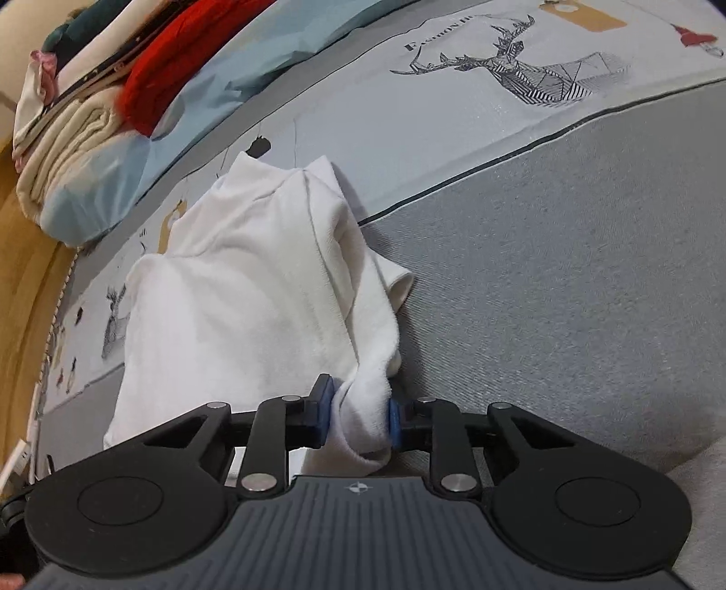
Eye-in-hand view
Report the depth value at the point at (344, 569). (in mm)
Depth: 38 millimeters.
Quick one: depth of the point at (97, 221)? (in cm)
I'd estimate 72.7 centimeters.
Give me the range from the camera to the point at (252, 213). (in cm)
The camera is 20.1 centimeters from the point at (252, 213).
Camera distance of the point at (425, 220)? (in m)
Roughly 0.205 meters from the viewpoint.
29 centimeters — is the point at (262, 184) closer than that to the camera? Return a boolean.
True
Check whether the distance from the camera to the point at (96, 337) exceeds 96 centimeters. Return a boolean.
False
